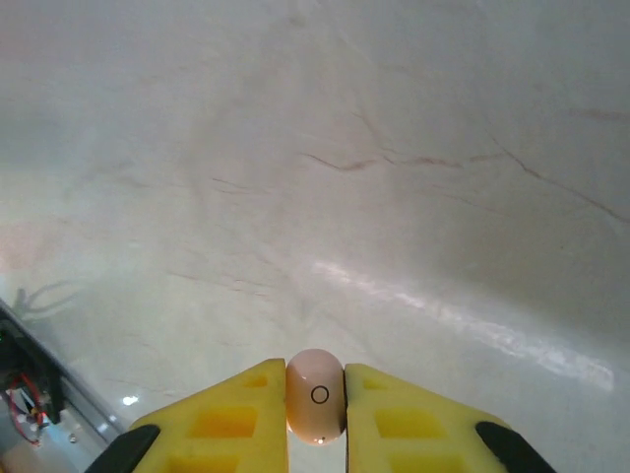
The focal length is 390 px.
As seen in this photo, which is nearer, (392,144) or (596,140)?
(596,140)

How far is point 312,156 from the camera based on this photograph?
0.139 metres

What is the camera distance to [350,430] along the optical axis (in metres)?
0.063

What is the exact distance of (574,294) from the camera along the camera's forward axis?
9.9cm

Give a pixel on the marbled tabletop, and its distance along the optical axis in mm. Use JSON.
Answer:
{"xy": [394, 148], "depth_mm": 120}

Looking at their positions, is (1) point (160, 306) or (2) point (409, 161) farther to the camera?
(1) point (160, 306)

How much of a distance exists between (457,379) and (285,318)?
0.072 m

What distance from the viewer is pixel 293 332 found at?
165 millimetres

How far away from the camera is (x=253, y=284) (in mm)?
174

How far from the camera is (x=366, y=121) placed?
0.123 m

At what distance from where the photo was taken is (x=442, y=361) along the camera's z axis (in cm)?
12.6

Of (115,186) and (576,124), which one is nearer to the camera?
(576,124)

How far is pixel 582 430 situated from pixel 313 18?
147 mm

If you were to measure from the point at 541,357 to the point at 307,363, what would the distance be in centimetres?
6.9

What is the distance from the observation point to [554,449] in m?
0.111

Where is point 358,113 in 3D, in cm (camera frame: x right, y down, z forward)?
(1.6, -4.0, 12.4)

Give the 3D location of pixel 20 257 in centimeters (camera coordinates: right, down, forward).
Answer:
(-27.9, 1.9, 36.9)

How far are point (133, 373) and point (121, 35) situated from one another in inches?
8.49
